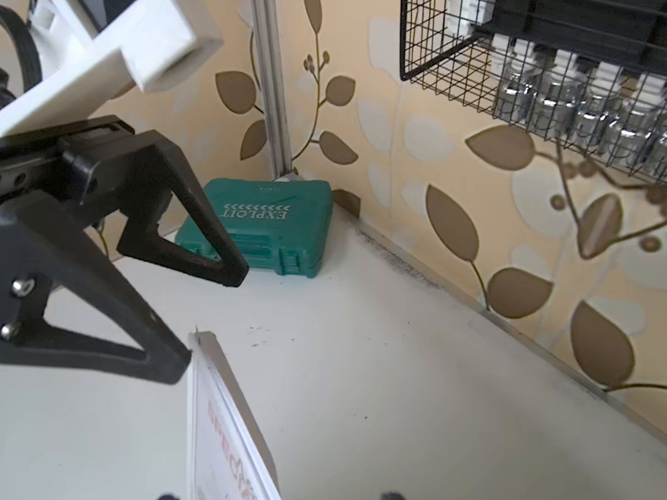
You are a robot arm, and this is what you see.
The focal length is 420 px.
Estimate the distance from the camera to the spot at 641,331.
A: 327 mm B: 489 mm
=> B
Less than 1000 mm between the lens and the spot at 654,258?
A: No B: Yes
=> B
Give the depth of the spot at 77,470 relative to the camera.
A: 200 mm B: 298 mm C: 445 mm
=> C
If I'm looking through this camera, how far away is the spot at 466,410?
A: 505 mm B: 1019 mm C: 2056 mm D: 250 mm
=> A
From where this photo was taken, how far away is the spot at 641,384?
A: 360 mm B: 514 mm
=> B
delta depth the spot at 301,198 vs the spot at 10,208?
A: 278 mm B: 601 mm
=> B
